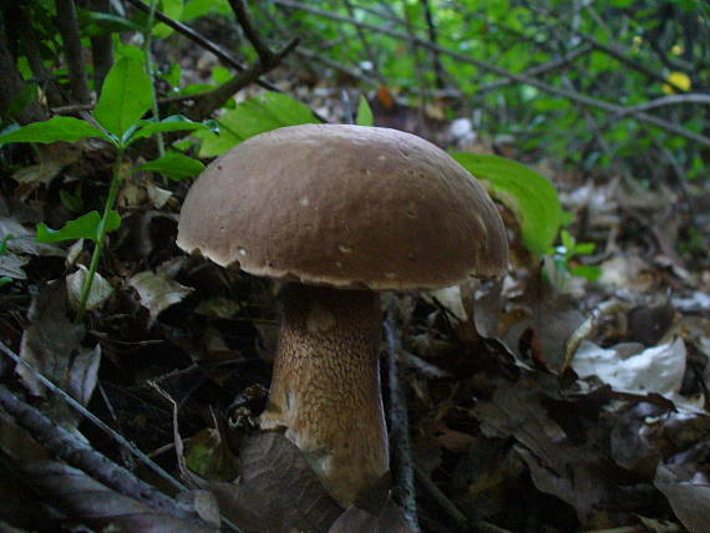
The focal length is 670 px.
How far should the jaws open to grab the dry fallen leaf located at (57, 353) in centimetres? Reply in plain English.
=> Just about 3.0 cm.
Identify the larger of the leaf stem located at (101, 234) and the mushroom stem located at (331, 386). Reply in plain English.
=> The bigger one is the mushroom stem.
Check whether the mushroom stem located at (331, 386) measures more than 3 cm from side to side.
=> yes
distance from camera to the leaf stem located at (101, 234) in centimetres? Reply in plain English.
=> I'd say 24.1 cm.
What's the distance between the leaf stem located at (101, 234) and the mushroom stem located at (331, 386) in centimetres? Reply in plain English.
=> approx 10.7 cm
